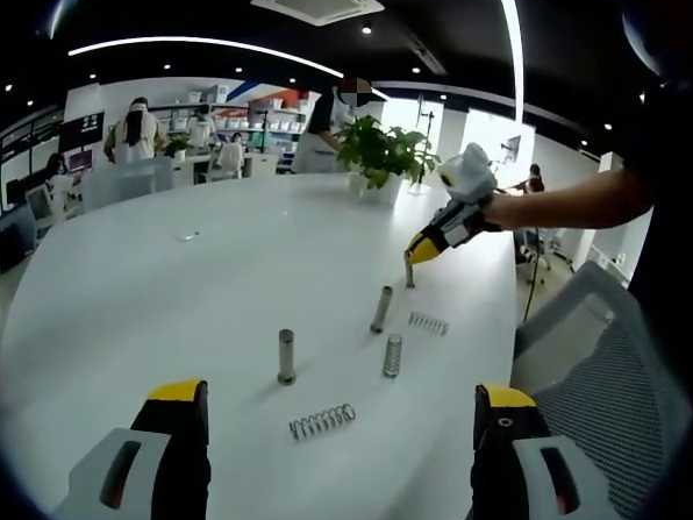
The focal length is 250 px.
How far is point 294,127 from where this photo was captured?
15.248ft

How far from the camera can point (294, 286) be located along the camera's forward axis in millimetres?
336

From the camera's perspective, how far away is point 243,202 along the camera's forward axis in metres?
0.70

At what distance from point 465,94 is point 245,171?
14.996 ft

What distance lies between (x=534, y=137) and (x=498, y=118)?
0.85 meters

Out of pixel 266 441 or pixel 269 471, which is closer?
pixel 269 471

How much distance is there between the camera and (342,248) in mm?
480

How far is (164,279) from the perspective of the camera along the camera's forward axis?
0.963 ft

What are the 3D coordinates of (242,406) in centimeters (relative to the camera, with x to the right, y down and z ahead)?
(-8.6, 11.9, 16.3)

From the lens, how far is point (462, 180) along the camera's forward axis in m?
0.30

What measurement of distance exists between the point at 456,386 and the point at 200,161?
309.4 centimetres

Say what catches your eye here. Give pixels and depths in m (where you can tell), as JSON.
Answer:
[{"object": "ceiling vent", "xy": [318, 1]}, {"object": "person", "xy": [327, 121], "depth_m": 1.400}, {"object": "potted plant", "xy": [383, 159], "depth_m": 0.797}, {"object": "light strip", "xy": [512, 41]}, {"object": "grey mesh chair", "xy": [591, 356]}]

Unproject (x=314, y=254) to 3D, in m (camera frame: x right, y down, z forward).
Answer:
(-0.057, -0.011, 0.437)

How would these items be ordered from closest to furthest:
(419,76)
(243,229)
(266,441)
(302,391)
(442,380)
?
1. (266,441)
2. (302,391)
3. (442,380)
4. (243,229)
5. (419,76)

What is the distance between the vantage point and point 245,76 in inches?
148.28

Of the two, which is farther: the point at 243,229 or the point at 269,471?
the point at 243,229

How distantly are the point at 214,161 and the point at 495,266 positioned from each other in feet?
9.39

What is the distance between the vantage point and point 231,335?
0.764 ft
